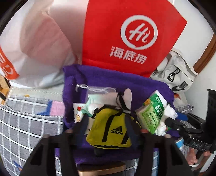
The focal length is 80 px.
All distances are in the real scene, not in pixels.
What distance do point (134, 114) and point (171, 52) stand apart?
0.798ft

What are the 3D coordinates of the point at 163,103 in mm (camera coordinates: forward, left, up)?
(210, -171, -30)

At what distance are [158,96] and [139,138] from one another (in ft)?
0.61

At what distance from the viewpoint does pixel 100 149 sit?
0.13m

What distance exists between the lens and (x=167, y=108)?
0.18 m

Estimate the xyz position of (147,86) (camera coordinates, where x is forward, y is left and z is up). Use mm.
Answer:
(258, -140, 25)

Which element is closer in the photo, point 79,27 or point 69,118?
point 69,118

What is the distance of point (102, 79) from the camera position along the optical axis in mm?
218

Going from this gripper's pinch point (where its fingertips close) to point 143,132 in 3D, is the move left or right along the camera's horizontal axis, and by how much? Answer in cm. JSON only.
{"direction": "right", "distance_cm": 3.9}

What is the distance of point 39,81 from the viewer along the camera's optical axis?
0.463 feet

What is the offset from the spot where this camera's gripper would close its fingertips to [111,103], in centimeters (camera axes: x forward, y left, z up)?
(1.5, -0.9, 1.8)

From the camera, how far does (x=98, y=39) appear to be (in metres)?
0.15

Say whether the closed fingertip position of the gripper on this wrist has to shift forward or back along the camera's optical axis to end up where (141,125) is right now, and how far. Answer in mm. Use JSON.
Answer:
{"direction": "forward", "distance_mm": 53}

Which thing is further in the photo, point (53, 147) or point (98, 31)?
point (98, 31)

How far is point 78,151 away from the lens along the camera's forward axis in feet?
0.40

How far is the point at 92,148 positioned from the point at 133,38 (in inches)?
9.58

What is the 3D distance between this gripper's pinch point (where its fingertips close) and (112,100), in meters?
0.03

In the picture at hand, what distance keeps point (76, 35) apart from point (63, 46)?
99 millimetres

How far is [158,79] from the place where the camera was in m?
0.28

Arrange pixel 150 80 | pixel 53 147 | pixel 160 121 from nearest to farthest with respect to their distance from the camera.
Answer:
1. pixel 53 147
2. pixel 160 121
3. pixel 150 80

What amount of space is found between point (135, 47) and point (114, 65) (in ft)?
0.24

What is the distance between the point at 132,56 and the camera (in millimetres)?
183

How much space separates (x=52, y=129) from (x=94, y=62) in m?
0.19

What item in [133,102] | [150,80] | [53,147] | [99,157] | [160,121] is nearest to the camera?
[53,147]

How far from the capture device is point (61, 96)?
182 millimetres

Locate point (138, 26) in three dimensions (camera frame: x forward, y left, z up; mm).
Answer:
(115, -64, 133)

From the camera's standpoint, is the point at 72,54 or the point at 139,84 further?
the point at 139,84
